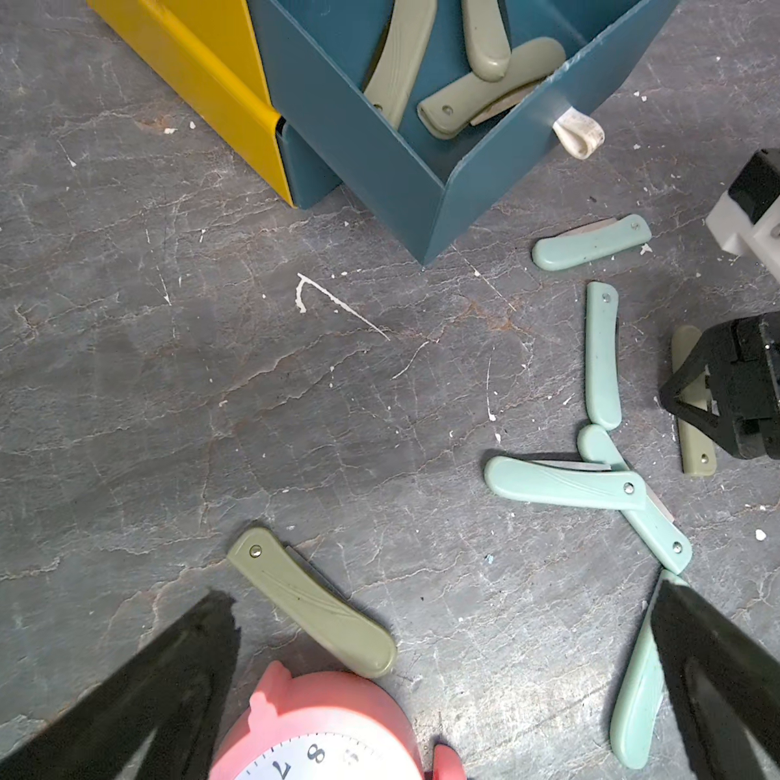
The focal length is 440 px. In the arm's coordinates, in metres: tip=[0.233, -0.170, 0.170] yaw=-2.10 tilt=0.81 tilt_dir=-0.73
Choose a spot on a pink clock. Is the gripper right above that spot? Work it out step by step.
Pink clock: pixel (322, 727)
Spot straight below the gripper: (390, 565)
Gap right in the image ≈ -0.030 m
Gap up in the image ≈ -0.057 m
Image right, in the arm's axes = (cos(yaw), sin(yaw)) = (cos(-2.10), sin(-2.10)) = (-0.505, -0.863)
Image up, in the arm's axes = (-sin(yaw), cos(yaw)) = (0.863, -0.505)
Move = gap right × image right + gap up × image up = -0.030 × (-0.505, -0.863) + (-0.057) × (0.863, -0.505) = (-0.034, 0.055) m
New position = tip + move = (0.233, -0.170) + (-0.034, 0.055) = (0.199, -0.115) m
Length of the move = √((-0.034)² + 0.055²) = 0.065 m
Lined up (within 0.02 m)? 0.065 ≥ 0.02, so no
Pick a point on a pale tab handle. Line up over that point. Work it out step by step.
Pale tab handle: pixel (577, 128)
Spot straight below the gripper: (390, 565)
Gap right in the image ≈ 0.071 m
Gap up in the image ≈ 0.184 m
Image right, in the arm's axes = (cos(yaw), sin(yaw)) = (cos(-2.10), sin(-2.10)) = (-0.505, -0.863)
Image up, in the arm's axes = (-sin(yaw), cos(yaw)) = (0.863, -0.505)
Move = gap right × image right + gap up × image up = 0.071 × (-0.505, -0.863) + 0.184 × (0.863, -0.505) = (0.123, -0.154) m
New position = tip + move = (0.233, -0.170) + (0.123, -0.154) = (0.356, -0.324) m
Length of the move = √(0.123² + (-0.154)²) = 0.197 m
Lined up already (within 0.02 m)? 0.197 ≥ 0.02, so no
